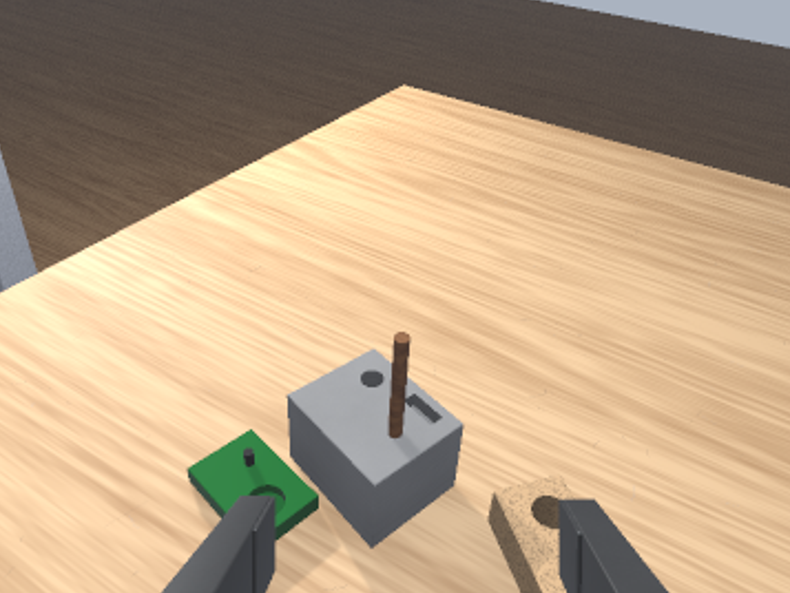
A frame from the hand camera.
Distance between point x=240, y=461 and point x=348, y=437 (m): 0.078m
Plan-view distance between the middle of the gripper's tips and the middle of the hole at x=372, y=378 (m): 0.197m
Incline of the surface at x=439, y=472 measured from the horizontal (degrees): 90 deg
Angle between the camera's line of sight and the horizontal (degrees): 38 deg
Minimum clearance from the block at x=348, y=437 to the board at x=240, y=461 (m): 0.007m
